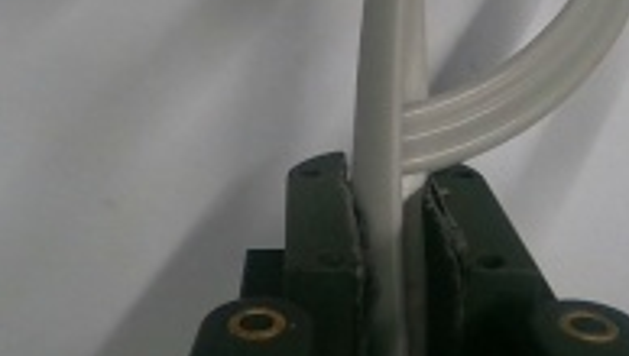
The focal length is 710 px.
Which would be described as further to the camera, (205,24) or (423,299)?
(205,24)

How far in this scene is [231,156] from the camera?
128mm

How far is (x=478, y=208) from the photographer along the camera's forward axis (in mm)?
88

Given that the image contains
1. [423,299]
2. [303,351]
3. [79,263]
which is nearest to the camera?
[303,351]

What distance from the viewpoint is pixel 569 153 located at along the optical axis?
0.138 meters

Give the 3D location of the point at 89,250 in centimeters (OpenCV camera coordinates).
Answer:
(-3.8, 1.2, 11.8)

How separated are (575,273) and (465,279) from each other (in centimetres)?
6.2

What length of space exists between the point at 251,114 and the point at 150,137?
19 millimetres

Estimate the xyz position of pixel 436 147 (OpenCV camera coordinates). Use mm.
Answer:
(17, -4, 97)

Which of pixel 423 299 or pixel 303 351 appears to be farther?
pixel 423 299

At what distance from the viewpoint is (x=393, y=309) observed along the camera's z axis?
0.284 ft

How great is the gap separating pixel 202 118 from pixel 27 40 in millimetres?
36

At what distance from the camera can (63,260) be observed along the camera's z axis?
0.117 m

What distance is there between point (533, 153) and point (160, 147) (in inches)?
2.80

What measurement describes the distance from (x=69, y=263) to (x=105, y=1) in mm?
52

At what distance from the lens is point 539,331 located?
0.068 m

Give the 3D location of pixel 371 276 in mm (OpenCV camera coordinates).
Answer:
(7, 12, 88)

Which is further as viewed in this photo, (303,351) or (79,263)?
(79,263)

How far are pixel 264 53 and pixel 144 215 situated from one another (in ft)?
0.129

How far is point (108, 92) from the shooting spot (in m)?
0.129

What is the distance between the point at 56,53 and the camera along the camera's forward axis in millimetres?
131

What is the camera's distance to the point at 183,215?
0.123 m

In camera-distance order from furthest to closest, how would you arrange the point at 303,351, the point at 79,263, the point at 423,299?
the point at 79,263
the point at 423,299
the point at 303,351
